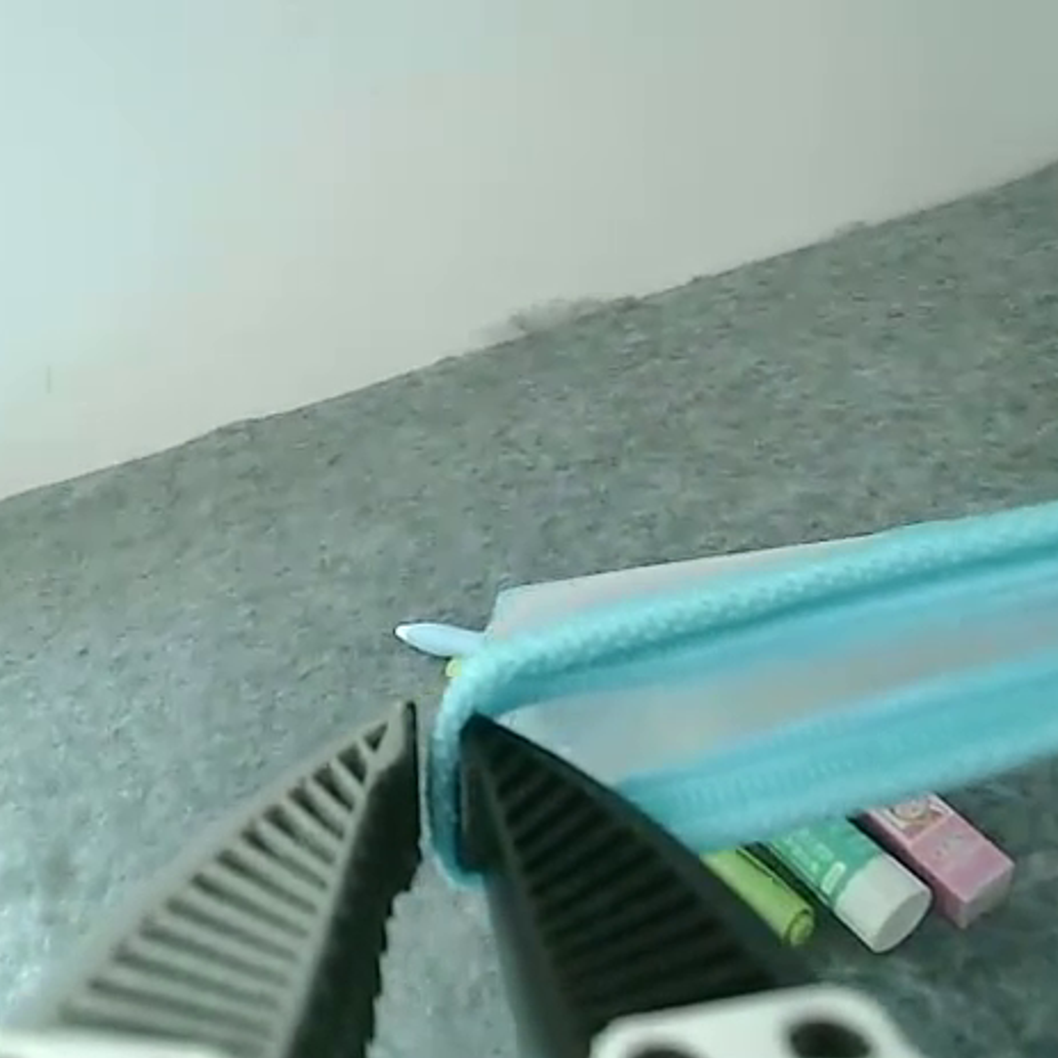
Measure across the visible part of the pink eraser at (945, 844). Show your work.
Real size ~ 1.7 cm
Edge pixels: (916, 871), (969, 823)
Size in pixels = sqrt((969 - 916)**2 + (871 - 823)**2) = 72 px
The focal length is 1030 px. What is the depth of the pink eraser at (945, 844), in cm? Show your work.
Depth = focal length * real size / size in pixels = 1030 * 1.7 / 72 = 24.3 cm
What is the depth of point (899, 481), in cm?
31.7
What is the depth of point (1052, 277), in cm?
35.9
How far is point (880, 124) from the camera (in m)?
0.474
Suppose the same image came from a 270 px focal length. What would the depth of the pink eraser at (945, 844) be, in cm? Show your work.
Depth = focal length * real size / size in pixels = 270 * 1.7 / 72 = 6.4 cm
